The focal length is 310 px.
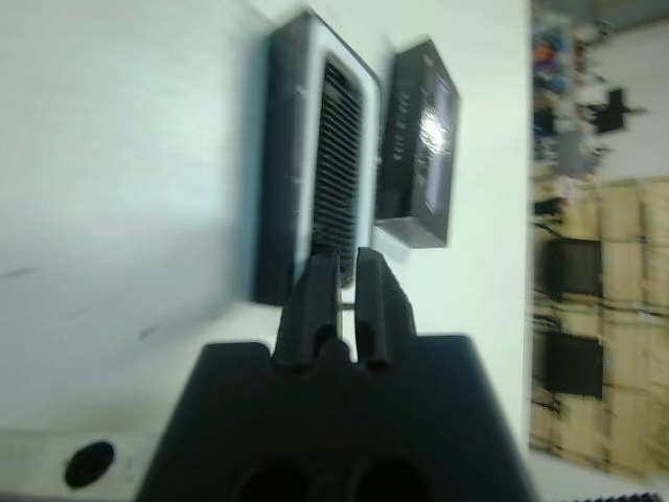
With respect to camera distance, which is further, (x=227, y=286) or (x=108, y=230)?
(x=227, y=286)

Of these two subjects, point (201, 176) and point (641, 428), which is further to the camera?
point (641, 428)

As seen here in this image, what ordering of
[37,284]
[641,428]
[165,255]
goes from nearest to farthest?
[37,284], [165,255], [641,428]

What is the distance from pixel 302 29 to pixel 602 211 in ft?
9.638

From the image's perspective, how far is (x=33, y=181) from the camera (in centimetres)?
7.4

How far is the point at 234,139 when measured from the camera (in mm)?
111

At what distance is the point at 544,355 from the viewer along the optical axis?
81.26 inches

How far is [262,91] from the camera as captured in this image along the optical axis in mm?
120

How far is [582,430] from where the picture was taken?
2041mm

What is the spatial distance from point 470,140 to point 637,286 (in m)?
2.647

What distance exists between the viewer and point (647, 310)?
2.028 m

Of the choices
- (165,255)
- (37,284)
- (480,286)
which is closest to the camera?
(37,284)

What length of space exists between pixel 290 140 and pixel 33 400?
10.8 cm

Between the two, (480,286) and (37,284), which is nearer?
(37,284)

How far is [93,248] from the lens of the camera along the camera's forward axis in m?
0.083

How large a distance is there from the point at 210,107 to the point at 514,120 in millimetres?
378

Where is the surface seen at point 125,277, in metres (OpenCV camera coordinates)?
(-0.063, 0.003, 0.089)

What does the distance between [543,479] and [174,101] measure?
110.00 inches

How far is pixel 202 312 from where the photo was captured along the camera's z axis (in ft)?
0.347

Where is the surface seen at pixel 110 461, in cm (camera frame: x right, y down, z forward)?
(-6.9, 5.6, 8.9)

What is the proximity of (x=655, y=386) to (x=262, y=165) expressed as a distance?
280.8 centimetres

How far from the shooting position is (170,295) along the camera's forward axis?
9.8 cm

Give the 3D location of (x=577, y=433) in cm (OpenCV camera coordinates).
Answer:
(156.3, 111.0, 205.6)
